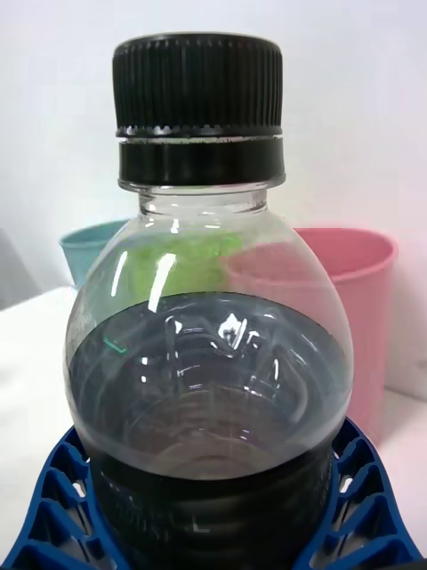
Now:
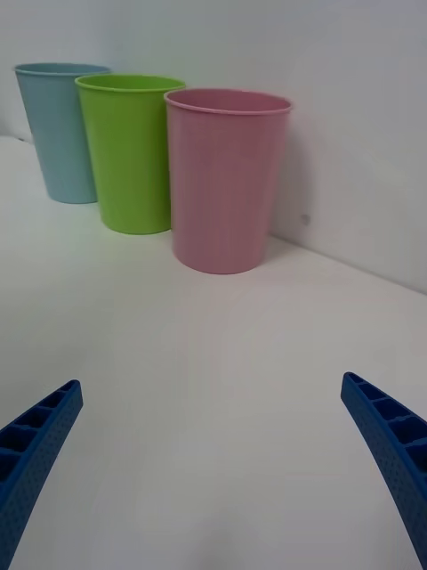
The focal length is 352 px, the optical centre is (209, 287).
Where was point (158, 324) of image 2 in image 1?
out of view
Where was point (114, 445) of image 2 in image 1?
out of view
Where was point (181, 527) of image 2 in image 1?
out of view
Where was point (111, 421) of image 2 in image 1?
out of view
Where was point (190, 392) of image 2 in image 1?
out of view
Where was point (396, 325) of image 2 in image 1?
out of view
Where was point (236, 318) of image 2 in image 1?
out of view
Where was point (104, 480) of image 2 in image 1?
out of view
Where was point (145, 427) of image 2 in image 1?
out of view
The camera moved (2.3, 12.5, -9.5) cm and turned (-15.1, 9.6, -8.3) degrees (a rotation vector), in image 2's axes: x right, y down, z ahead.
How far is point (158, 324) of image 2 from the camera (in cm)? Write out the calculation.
Match in image 1: out of view, so can't triangulate
Depth ≈ 41.9 cm
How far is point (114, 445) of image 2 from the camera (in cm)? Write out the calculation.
Match in image 1: out of view, so can't triangulate
Depth ≈ 29.9 cm
